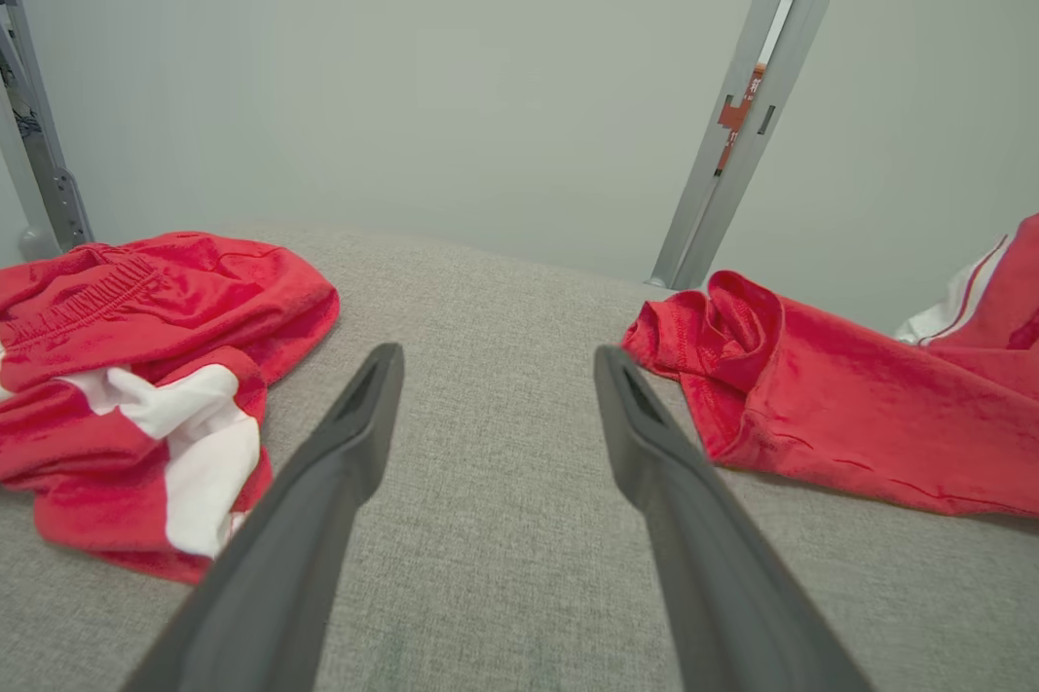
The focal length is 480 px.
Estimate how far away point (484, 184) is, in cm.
68.3
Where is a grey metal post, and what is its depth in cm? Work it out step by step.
Pixel: (698, 208)
Edges: (705, 129), (764, 151)
Size in pixels = √((764 − 705)² + (151 − 129)²) = 63 px
Real size ≈ 8.1 cm
Distance from the camera = focal length × real size / size in pixels = 480 × 8.1 / 63 = 61.7 cm
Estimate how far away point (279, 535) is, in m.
0.063
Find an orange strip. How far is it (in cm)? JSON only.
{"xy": [738, 113], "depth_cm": 58.5}
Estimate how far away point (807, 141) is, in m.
0.587
